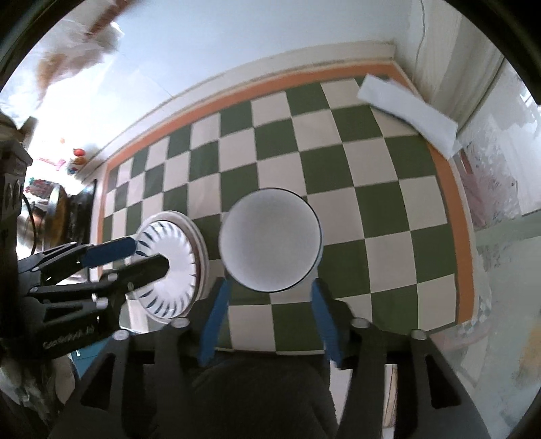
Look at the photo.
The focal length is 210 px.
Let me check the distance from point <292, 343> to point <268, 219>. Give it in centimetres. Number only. 20.5
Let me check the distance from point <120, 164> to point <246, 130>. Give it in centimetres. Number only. 45.9
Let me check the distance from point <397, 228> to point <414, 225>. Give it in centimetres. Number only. 3.1
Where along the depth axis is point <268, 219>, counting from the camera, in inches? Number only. 9.3
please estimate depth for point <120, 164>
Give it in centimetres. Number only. 52.7
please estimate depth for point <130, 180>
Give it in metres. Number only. 0.488
